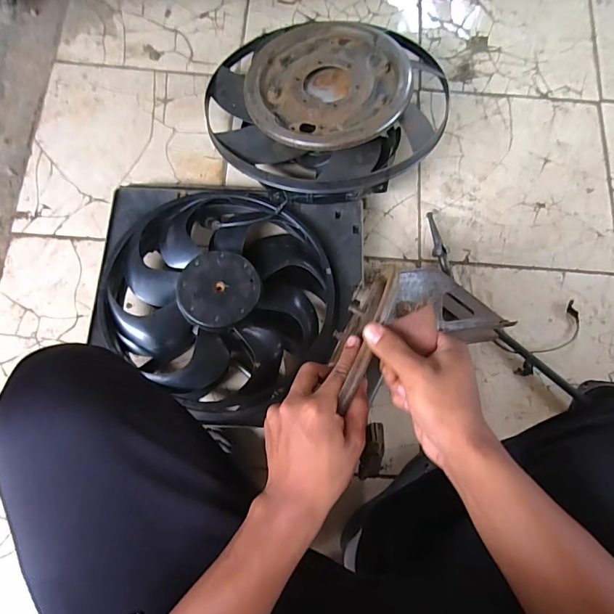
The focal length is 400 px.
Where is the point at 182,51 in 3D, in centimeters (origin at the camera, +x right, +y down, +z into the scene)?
(-25.9, -53.3, 84.3)

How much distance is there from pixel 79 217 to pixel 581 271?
977mm

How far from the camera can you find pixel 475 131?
84.2 cm

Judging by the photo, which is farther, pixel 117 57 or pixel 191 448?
pixel 117 57

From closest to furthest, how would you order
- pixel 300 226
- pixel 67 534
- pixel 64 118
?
pixel 67 534, pixel 300 226, pixel 64 118

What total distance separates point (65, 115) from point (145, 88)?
164mm

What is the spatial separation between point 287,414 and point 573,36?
1041 mm

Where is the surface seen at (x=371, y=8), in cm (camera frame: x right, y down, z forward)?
(14.0, -65.3, 88.5)

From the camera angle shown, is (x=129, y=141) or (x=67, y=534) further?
(x=129, y=141)

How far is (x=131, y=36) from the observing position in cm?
83.9

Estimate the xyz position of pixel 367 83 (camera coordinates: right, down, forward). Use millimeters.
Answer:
(107, -392, 712)

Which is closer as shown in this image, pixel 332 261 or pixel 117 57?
pixel 332 261

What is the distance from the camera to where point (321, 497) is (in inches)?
13.12

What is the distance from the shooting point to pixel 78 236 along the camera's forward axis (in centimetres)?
76.7

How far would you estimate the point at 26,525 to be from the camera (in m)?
0.309

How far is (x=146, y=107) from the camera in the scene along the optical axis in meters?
0.818

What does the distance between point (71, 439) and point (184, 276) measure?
0.385m

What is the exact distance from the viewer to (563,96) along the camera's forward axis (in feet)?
2.803

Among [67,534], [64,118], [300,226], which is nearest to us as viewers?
[67,534]

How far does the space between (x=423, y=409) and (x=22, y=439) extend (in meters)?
0.311

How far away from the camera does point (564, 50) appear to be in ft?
2.844

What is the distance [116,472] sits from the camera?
0.313 m

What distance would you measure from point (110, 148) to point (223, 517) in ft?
2.412
